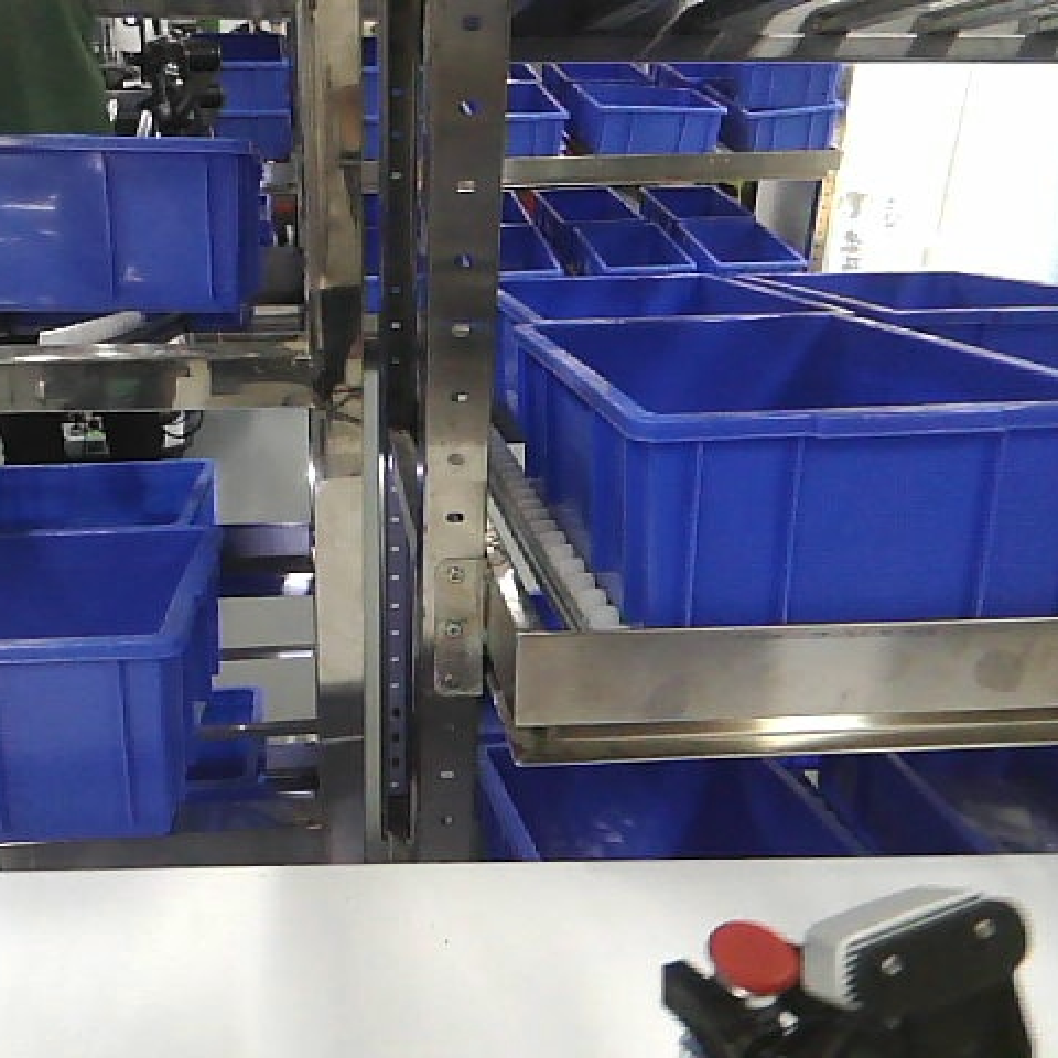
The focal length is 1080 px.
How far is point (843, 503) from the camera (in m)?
0.74
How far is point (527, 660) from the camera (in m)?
0.73
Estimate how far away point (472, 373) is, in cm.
78.1
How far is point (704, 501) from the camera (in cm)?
71.8
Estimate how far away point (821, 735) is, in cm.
79.8
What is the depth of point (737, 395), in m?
1.16
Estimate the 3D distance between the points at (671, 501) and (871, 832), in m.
0.89
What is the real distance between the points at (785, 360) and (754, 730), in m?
0.51
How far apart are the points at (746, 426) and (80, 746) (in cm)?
55.3
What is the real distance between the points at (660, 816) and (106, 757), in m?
0.82
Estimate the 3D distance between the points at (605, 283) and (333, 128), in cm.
96.1
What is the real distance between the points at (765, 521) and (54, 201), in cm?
77.6
